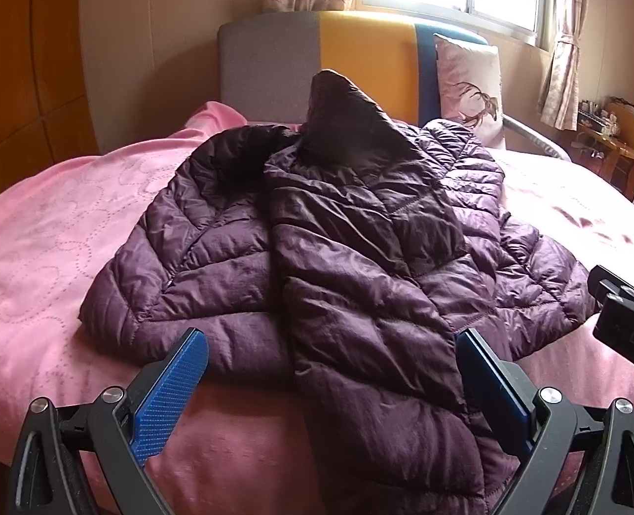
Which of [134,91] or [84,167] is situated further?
[134,91]

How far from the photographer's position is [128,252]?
0.856 feet

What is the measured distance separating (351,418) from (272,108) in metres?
1.16

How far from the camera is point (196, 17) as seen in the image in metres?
1.02

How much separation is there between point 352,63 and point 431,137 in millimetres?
768

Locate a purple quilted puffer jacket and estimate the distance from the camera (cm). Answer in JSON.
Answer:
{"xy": [333, 239], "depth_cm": 25.3}

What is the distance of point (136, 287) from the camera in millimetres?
237

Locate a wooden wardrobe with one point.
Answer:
(2, 66)

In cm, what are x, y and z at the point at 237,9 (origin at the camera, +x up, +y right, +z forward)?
(114.1, -39.2, 102.7)

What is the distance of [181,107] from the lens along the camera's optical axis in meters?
1.28

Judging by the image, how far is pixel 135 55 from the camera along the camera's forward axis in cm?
108.0

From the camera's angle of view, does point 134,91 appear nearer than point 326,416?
No

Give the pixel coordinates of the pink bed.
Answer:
[37, 239]

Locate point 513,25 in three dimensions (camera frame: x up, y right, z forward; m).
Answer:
(1.386, 1.156, 1.131)

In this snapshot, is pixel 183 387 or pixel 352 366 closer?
pixel 183 387

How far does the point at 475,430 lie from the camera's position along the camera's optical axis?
0.15 meters

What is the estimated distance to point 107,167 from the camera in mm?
533

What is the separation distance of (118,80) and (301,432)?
1.74 metres

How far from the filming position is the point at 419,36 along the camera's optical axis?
0.97 meters

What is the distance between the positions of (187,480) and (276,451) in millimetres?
67
